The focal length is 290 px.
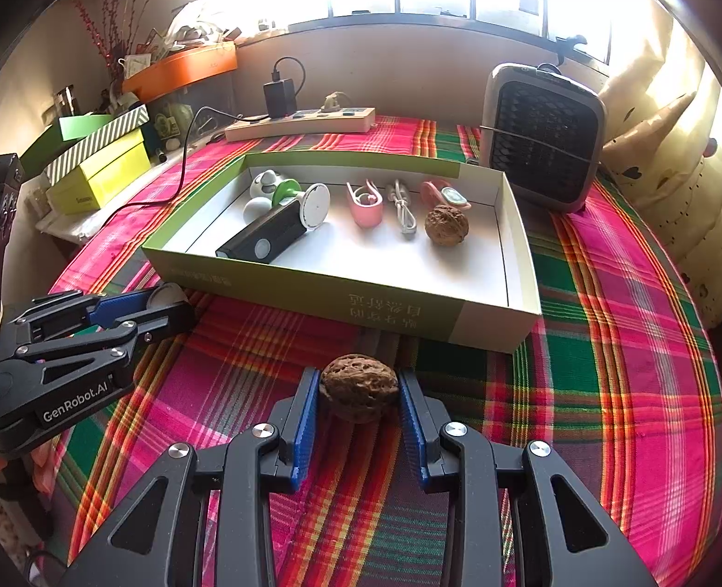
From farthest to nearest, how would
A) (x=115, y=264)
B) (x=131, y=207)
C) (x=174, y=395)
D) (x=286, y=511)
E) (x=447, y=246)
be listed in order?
1. (x=131, y=207)
2. (x=115, y=264)
3. (x=447, y=246)
4. (x=174, y=395)
5. (x=286, y=511)

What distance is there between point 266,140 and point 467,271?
1.238ft

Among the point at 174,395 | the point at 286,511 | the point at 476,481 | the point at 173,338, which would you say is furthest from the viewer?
the point at 173,338

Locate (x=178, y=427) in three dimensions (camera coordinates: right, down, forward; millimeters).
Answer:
(-91, 67, 110)

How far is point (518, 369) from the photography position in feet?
0.41

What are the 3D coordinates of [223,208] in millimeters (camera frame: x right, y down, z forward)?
(-124, -79, 230)

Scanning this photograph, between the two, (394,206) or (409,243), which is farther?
(394,206)

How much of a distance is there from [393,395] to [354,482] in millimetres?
41

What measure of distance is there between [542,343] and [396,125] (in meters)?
0.40

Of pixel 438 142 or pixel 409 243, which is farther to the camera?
pixel 438 142

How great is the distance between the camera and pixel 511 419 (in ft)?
0.36

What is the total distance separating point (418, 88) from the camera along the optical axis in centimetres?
43.1

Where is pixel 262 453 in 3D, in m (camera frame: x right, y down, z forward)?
(-0.028, 0.045, 0.068)

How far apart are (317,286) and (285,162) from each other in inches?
6.64

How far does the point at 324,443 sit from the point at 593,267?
0.23m

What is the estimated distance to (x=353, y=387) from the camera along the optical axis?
10.2cm

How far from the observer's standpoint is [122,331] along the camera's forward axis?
9.6 cm

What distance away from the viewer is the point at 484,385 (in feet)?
0.40

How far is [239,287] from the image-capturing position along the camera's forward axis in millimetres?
150

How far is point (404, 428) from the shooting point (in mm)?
93

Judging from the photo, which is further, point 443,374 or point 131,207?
point 131,207

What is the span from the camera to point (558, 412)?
0.11m

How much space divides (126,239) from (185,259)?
7.11 inches
